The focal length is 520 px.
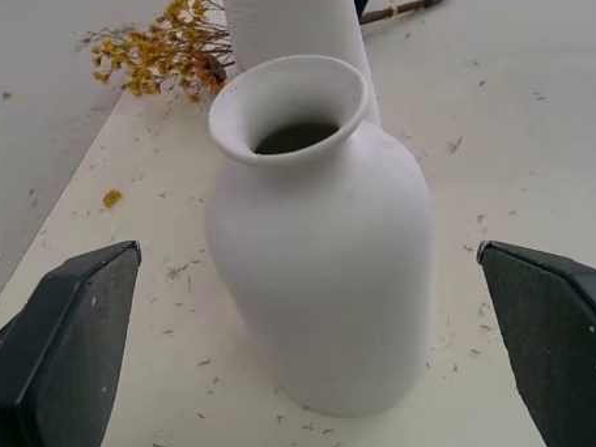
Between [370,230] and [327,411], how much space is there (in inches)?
4.09

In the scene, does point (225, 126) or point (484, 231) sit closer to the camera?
point (225, 126)

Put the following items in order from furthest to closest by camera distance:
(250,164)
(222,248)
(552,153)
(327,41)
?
(552,153) → (327,41) → (222,248) → (250,164)

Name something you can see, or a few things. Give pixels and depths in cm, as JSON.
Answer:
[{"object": "bottle vase", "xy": [315, 248], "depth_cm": 14.5}]

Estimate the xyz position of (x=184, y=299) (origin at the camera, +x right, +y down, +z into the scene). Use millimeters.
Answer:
(-61, 42, 276)

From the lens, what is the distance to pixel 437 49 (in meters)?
0.379

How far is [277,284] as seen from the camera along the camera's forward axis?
15.3 centimetres

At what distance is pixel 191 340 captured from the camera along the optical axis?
259 millimetres

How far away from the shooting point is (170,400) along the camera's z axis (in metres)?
0.240

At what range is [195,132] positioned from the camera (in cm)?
37.3

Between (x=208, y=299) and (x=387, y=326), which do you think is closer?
(x=387, y=326)

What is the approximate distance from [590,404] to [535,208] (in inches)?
8.58

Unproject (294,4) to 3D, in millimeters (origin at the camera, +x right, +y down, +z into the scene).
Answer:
(-2, -97, 229)

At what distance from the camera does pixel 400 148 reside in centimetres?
16.7

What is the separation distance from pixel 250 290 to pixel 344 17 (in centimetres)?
15.4

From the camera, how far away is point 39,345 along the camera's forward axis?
63mm

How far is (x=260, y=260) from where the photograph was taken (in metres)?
0.152

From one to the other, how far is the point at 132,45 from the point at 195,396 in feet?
0.800
